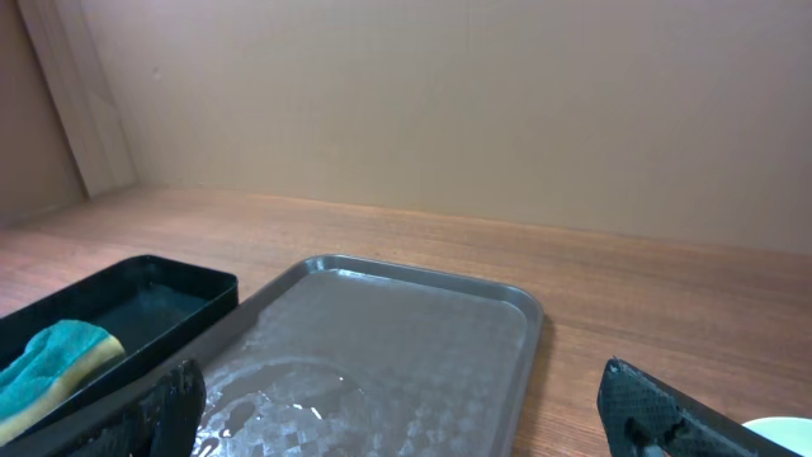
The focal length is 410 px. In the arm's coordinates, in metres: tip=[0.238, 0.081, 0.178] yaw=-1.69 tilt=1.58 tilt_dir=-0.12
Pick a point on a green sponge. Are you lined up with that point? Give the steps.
Green sponge: at (74, 347)
Going straight down, the gripper lands: below the image
Gap right in the image ≈ -0.309 m
Gap up in the image ≈ 0.220 m
Image right, in the arm's axes = (cos(yaw), sin(yaw)) = (cos(-1.69), sin(-1.69)) = (-0.119, -0.993)
Image up, in the arm's axes = (-sin(yaw), cos(yaw)) = (0.993, -0.119)
Move = gap right × image right + gap up × image up = -0.309 × (-0.119, -0.993) + 0.220 × (0.993, -0.119) = (0.255, 0.281) m
Target = tip + move = (0.238, 0.081) + (0.255, 0.281) = (0.493, 0.362) m
Distance to move = √(0.255² + 0.281²) = 0.379 m
Lined up (within 0.02 m)? 0.379 ≥ 0.02, so no
